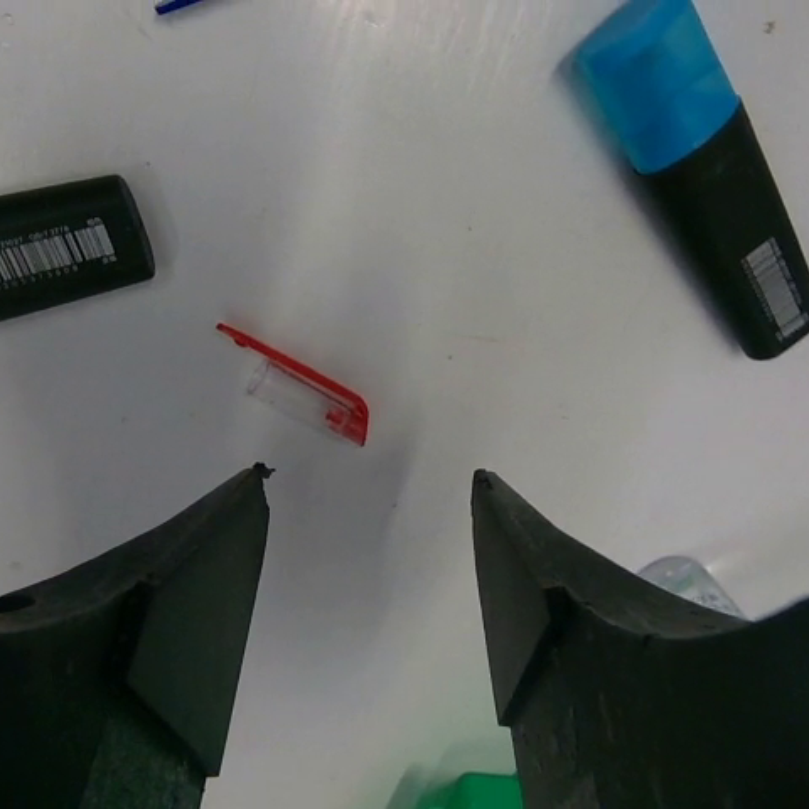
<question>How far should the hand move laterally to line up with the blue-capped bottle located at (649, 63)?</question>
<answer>Right by 6.0 cm</answer>
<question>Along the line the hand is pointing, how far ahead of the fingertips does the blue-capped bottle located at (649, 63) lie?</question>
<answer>6.4 cm</answer>
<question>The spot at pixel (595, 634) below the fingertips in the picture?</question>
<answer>Yes</answer>
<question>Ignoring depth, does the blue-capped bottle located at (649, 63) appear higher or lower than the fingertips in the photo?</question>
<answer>Higher</answer>
